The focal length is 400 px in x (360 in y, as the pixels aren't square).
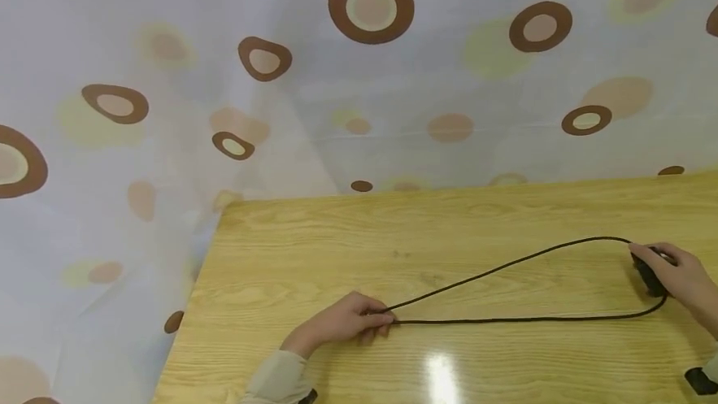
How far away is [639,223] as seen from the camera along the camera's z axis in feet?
2.129

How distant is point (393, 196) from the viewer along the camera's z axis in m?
0.819

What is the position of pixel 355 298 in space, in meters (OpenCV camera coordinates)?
(-0.004, 0.158, 0.610)

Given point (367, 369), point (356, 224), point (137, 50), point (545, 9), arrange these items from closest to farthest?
point (545, 9) < point (137, 50) < point (367, 369) < point (356, 224)

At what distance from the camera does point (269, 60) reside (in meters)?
0.535

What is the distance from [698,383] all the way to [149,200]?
81.5cm

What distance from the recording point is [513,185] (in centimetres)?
76.1

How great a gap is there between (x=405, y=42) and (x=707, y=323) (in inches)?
20.73

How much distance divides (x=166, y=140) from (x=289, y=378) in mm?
441

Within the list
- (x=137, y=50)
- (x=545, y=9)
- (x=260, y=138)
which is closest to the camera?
(x=545, y=9)

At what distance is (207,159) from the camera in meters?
0.746

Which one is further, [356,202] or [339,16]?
[356,202]

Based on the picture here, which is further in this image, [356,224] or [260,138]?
[356,224]

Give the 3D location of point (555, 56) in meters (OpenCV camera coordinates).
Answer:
(0.258, -0.212, 0.494)

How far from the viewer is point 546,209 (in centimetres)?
71.3

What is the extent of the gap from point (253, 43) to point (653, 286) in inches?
25.62

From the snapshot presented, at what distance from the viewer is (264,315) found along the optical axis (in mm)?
730

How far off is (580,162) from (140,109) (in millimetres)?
703

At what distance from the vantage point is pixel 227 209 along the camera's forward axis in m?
0.899

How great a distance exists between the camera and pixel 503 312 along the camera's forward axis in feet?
2.044

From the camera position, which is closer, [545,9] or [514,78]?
[545,9]

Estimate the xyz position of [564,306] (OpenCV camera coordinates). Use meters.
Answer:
(0.325, 0.183, 0.611)

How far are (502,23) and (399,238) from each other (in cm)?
44.0
